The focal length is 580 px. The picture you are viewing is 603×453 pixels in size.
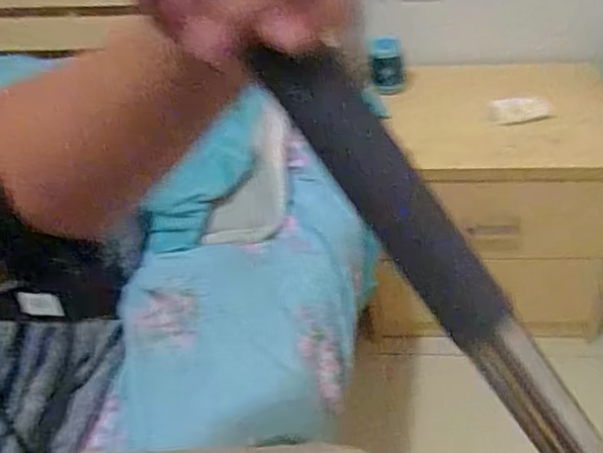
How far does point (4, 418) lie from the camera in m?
0.634

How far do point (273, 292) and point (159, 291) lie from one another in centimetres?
15.5

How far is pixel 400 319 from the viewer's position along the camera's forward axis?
44.69 inches

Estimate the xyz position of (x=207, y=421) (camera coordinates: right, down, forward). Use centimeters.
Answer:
(-10.7, 23.5, 71.3)

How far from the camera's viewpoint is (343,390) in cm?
74.3

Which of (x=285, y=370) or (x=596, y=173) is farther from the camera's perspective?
(x=596, y=173)

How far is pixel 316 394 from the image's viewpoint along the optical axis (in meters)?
0.740

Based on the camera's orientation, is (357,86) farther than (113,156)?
No

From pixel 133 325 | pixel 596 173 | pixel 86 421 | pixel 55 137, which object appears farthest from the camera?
pixel 596 173

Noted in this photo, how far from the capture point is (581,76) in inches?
44.67

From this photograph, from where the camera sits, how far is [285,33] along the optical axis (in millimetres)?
175

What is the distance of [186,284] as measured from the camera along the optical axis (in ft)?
2.746

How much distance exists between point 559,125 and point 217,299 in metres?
0.649

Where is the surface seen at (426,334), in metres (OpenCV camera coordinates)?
(0.274, 0.236, 1.210)

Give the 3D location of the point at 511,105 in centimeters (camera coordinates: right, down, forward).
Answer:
(39.9, -22.9, 104.5)

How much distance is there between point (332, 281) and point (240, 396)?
0.645 ft

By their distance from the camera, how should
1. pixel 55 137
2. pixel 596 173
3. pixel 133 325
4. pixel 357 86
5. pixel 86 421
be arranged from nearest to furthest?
pixel 357 86 < pixel 55 137 < pixel 86 421 < pixel 133 325 < pixel 596 173

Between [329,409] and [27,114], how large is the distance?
1.740 ft

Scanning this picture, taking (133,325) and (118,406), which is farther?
(133,325)

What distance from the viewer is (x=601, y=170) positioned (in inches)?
34.53

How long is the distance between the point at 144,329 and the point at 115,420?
119 mm

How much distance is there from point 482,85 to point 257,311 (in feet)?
2.429

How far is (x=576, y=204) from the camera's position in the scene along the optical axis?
3.074 feet
